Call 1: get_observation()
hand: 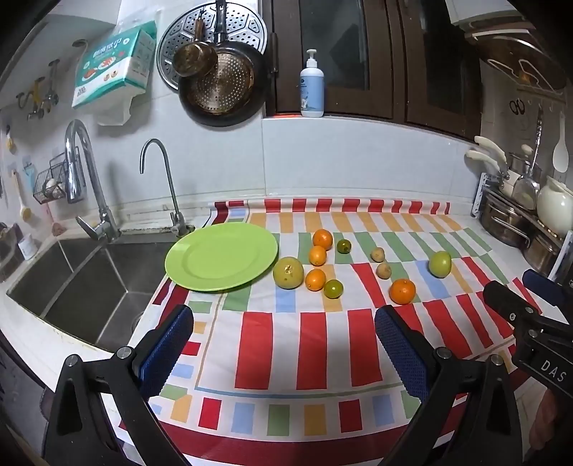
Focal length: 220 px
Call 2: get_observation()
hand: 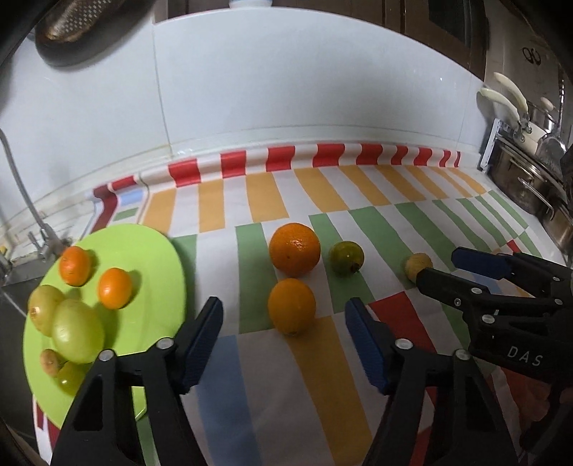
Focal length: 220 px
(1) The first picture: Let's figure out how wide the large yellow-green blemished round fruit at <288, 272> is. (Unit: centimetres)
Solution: Roughly 4.7 cm
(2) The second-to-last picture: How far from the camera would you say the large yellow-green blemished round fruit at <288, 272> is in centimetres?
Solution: Roughly 32.2 cm
